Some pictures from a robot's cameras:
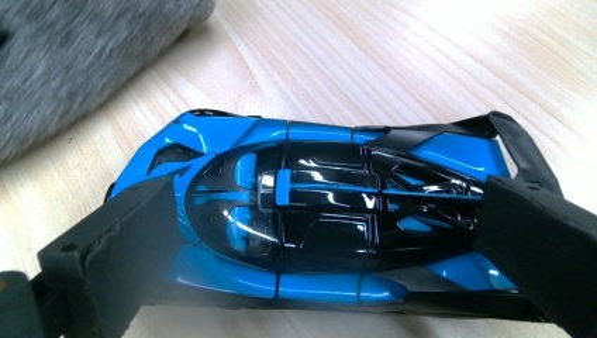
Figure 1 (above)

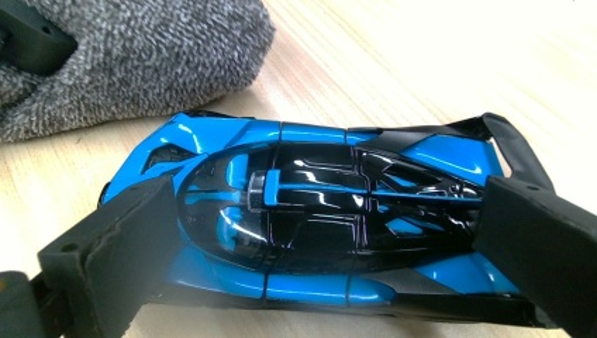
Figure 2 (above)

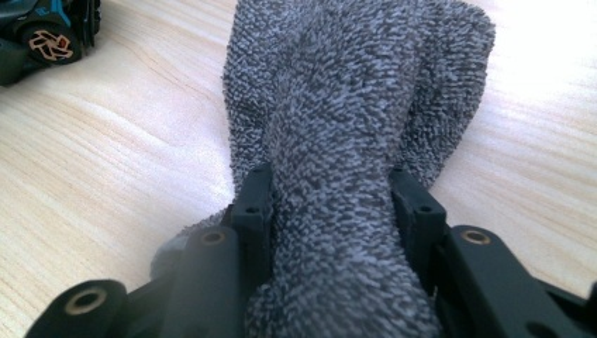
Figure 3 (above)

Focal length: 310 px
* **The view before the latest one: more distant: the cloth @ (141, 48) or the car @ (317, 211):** The cloth.
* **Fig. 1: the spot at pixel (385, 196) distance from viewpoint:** 9 cm.
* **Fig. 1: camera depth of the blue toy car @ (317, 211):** 9 cm.
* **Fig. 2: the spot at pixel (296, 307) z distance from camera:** 9 cm.
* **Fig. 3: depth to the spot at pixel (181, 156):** 13 cm.
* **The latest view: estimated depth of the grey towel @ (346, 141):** 8 cm.
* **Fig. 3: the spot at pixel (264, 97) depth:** 11 cm.
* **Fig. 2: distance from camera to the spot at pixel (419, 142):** 11 cm.
